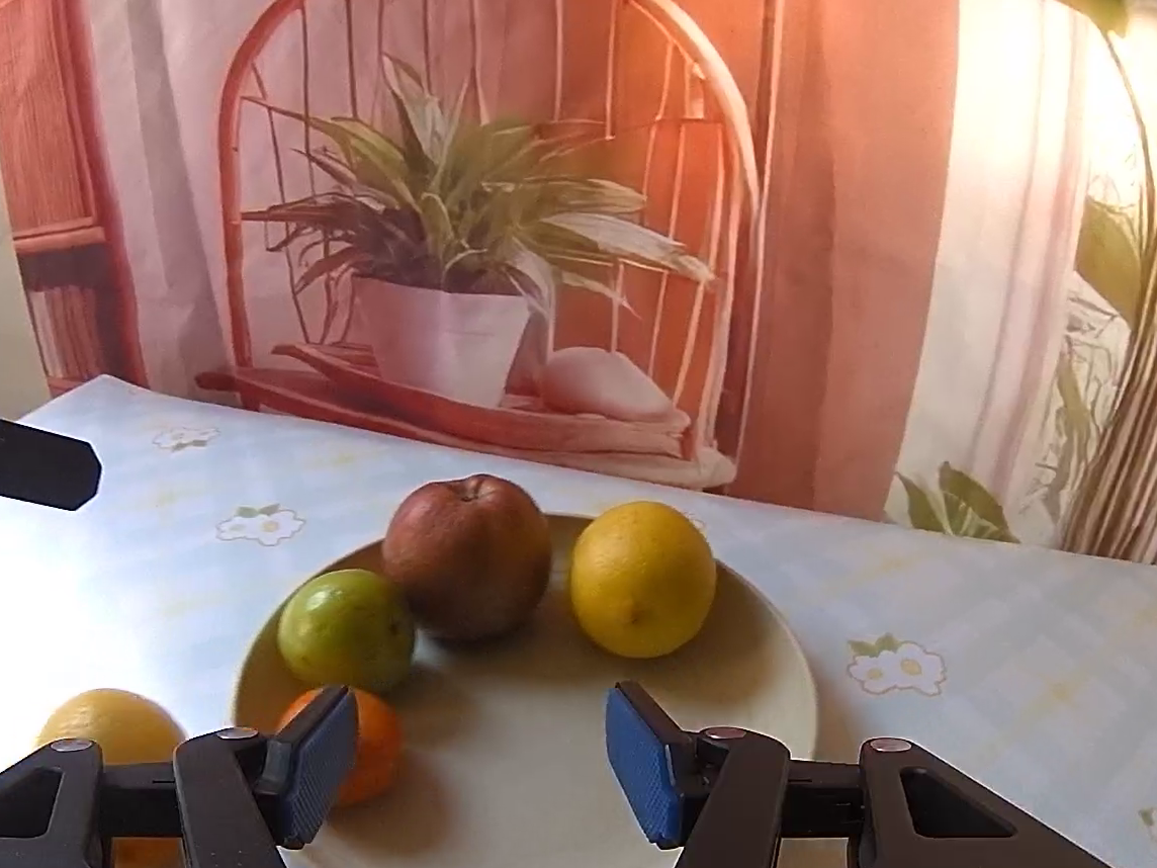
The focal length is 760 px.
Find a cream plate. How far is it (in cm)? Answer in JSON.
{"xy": [508, 806], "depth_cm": 22.8}
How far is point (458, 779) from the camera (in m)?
0.238
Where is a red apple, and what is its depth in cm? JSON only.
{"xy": [463, 546], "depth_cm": 26.7}
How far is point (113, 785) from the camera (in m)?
0.081
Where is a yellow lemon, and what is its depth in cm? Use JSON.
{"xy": [643, 579], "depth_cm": 25.7}
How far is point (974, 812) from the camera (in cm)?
6.7
